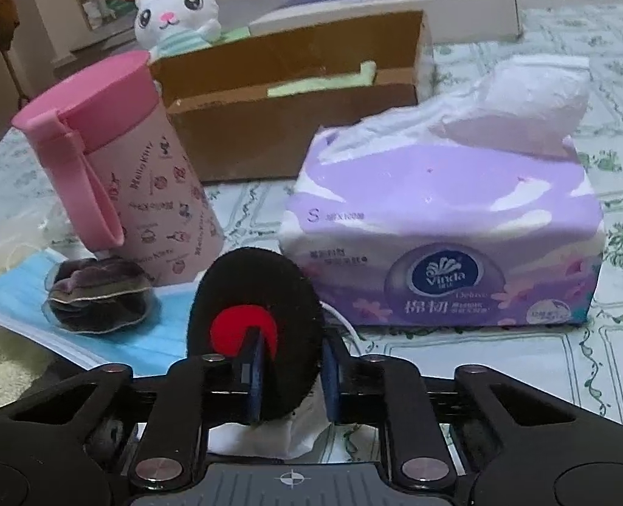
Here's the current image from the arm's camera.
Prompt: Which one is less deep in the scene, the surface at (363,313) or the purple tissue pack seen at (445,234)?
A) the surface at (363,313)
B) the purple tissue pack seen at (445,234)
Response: B

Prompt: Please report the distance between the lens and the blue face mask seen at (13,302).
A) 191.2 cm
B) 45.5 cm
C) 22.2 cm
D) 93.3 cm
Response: C

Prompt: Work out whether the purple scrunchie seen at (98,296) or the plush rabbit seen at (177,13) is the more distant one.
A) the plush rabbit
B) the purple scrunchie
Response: A

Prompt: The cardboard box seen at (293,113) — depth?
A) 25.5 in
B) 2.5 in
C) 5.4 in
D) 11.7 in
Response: D

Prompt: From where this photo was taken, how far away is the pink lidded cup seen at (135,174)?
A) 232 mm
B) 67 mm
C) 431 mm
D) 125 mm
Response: A

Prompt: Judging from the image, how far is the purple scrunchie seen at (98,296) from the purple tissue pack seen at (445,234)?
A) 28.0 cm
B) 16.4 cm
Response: B

